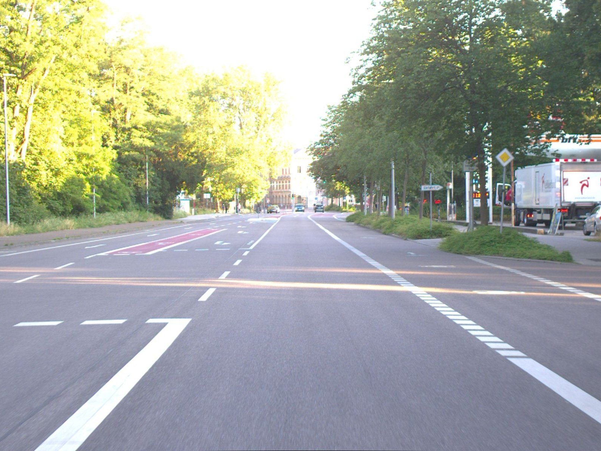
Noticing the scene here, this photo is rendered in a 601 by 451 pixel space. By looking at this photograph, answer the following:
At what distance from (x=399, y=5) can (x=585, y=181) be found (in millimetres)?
30962

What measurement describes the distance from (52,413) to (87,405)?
12.8 inches

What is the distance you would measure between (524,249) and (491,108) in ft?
23.5

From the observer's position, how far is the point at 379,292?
2196cm

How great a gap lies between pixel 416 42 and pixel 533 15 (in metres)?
3.71

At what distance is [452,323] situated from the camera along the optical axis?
54.1 ft

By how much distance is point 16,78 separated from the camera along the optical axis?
3063 inches

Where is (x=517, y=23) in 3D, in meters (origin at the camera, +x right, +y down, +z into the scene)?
(6.56, -6.06, 38.90)

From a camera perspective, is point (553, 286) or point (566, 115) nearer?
point (553, 286)

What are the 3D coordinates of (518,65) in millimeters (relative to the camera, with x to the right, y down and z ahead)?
(6527, -4771, 38560)

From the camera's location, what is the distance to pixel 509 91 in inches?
1537

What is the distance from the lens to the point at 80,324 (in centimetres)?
1625

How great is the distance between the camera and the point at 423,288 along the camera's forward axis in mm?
23035

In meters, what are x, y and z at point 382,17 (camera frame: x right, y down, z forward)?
(2.60, -6.55, 40.83)

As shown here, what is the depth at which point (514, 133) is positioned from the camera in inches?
1715

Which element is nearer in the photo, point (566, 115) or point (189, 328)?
point (189, 328)

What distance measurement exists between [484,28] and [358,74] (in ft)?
14.3

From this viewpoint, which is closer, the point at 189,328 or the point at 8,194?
the point at 189,328

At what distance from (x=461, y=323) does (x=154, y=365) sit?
5.62 m

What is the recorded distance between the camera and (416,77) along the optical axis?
123 feet

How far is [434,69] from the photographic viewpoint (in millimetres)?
37600

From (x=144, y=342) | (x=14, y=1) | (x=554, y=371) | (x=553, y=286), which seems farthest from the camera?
(x=14, y=1)

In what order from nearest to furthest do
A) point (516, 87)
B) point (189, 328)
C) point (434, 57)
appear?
point (189, 328)
point (434, 57)
point (516, 87)
